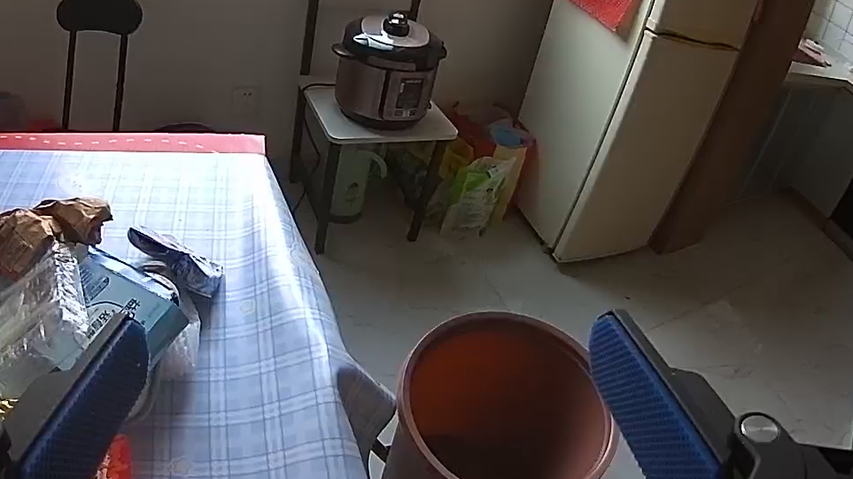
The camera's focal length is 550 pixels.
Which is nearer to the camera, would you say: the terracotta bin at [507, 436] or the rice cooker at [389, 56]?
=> the terracotta bin
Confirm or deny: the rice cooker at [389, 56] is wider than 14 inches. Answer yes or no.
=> no
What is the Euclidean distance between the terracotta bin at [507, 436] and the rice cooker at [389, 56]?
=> 38.1 inches
